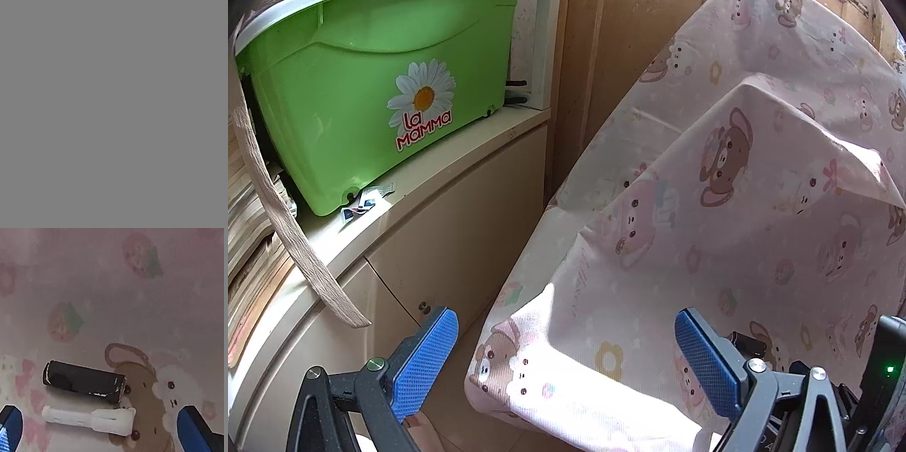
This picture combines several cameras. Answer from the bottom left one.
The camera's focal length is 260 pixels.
Q: The black battery-like cylinder near (x=84, y=383), length end to end? A rough figure will do. Tell me briefly.
A: Estimated 2in.
Q: Before I pick it up, is the black battery-like cylinder near (x=84, y=383) wider than 1.1in? Return a boolean.
A: False
